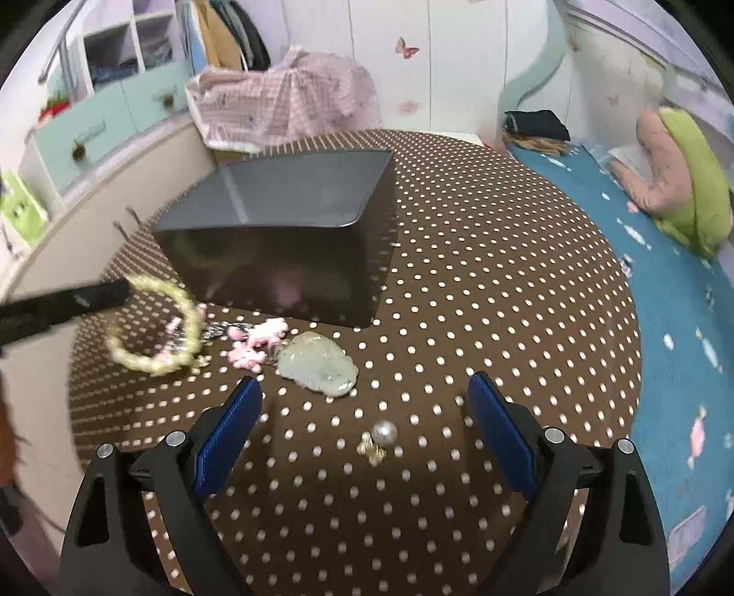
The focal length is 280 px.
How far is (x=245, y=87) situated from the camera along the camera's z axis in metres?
0.690

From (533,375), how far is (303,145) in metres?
0.443

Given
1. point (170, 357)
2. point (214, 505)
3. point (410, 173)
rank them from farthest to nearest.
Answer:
1. point (410, 173)
2. point (170, 357)
3. point (214, 505)

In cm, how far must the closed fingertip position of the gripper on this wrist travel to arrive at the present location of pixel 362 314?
4.1

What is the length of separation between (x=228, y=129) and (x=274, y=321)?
3.349ft

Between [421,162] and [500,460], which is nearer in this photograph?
[500,460]

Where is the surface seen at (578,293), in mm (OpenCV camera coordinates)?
(152, -8, 157)

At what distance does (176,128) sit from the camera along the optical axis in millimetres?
732

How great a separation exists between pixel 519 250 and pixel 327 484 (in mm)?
199

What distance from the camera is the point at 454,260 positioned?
189 millimetres

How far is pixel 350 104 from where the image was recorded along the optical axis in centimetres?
98.8

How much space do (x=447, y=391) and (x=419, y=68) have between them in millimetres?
1610

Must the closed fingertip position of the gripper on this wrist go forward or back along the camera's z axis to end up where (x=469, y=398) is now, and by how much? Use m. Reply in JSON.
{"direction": "back", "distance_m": 0.019}

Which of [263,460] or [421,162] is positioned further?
[421,162]

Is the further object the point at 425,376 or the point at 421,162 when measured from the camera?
the point at 421,162

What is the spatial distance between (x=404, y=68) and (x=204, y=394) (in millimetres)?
1636

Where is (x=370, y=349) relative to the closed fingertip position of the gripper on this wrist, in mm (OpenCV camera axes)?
(4, -13, 22)

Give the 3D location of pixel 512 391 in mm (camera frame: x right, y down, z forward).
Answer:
(76, 44, 125)

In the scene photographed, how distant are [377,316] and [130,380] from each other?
0.184m

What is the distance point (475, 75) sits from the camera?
1.029 meters

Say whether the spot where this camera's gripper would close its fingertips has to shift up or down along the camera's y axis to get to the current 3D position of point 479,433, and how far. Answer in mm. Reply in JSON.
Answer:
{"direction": "down", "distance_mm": 23}

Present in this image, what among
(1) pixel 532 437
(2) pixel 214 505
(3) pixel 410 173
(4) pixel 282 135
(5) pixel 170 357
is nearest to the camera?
(1) pixel 532 437

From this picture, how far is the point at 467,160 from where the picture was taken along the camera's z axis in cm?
30.3

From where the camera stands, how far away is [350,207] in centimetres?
11.9

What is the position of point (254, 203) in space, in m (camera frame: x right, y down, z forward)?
(-0.056, -0.054, 0.136)

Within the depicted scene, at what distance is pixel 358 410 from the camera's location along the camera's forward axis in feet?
0.427

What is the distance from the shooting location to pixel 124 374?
0.153m
